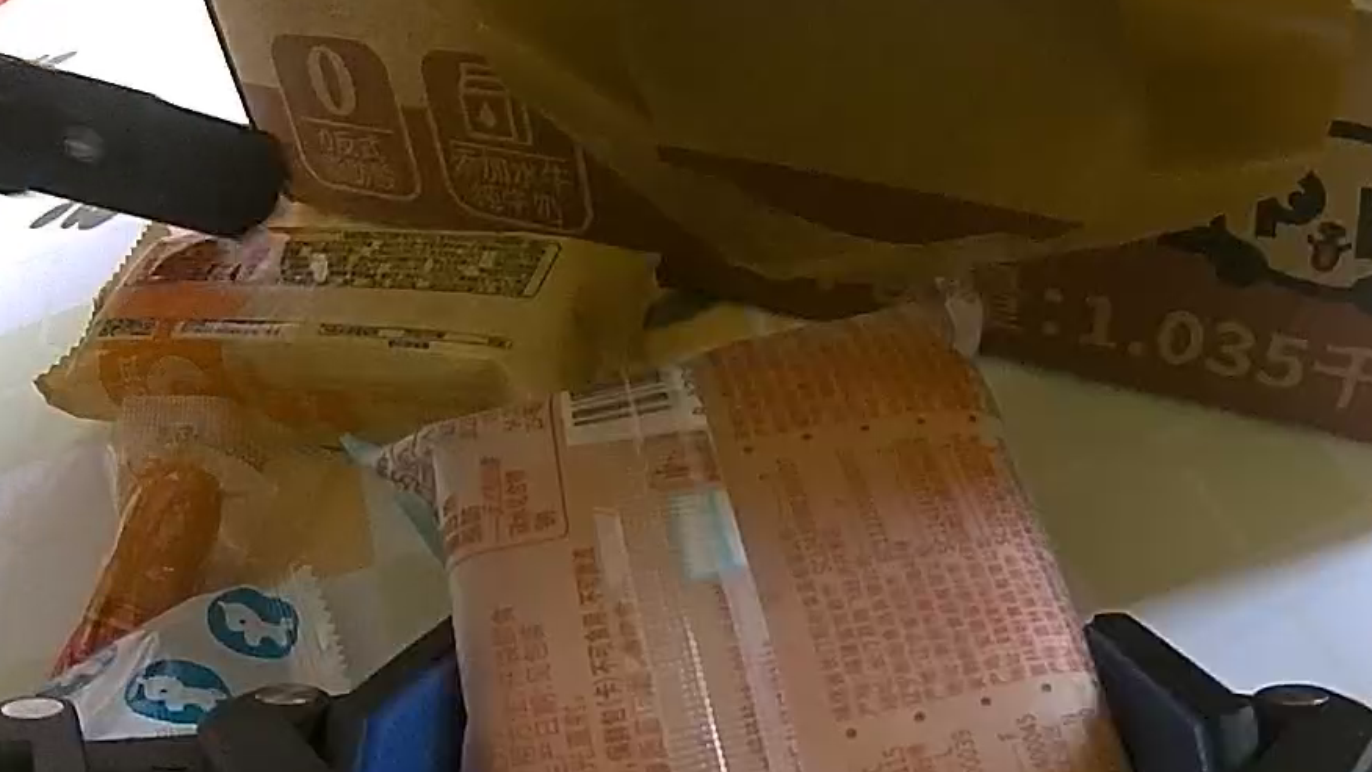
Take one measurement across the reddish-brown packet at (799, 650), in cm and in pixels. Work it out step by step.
Physical size ≈ 7.1 cm
Endpoints: (466, 681), (1083, 624)
Apparent size = √((1083 − 466)² + (681 − 624)²) = 620 px
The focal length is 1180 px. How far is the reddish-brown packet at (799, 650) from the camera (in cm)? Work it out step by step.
Depth = focal length × physical size / apparent size = 1180 × 7.1 / 620 = 13.5 cm
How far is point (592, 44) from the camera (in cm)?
18.9
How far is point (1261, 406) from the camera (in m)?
0.194
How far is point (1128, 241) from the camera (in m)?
0.179
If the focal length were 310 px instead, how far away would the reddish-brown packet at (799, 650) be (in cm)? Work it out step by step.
Depth = focal length × physical size / apparent size = 310 × 7.1 / 620 = 3.5 cm
